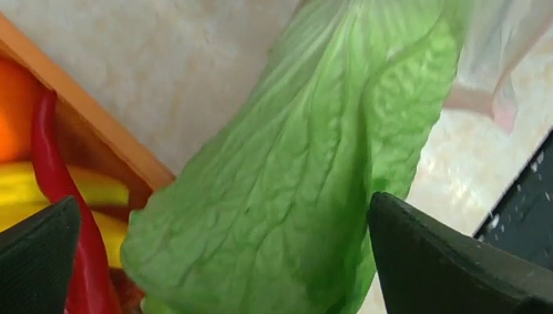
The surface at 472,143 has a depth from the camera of 40.9 cm.
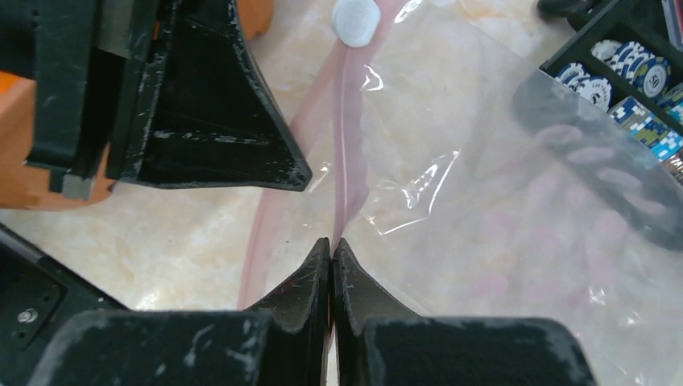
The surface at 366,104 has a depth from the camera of 36.8 cm.
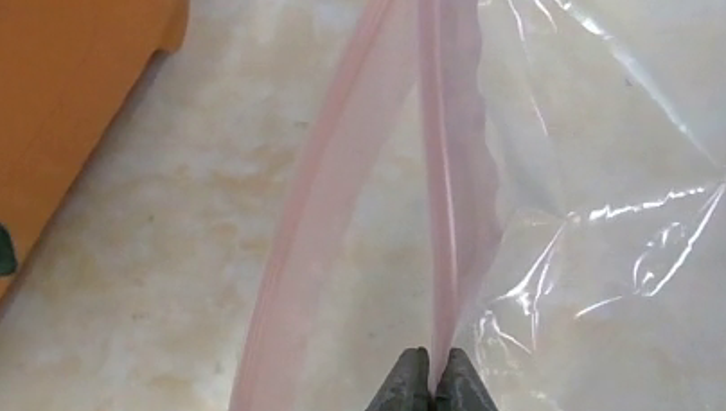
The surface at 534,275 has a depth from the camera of 30.9 cm.
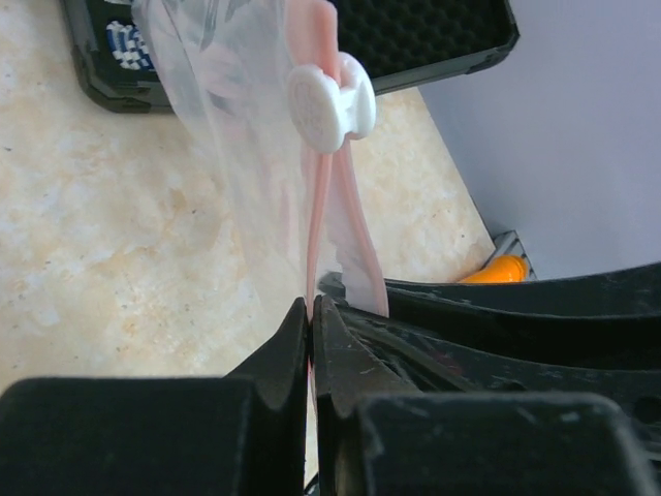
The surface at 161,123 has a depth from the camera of 38.2 cm.
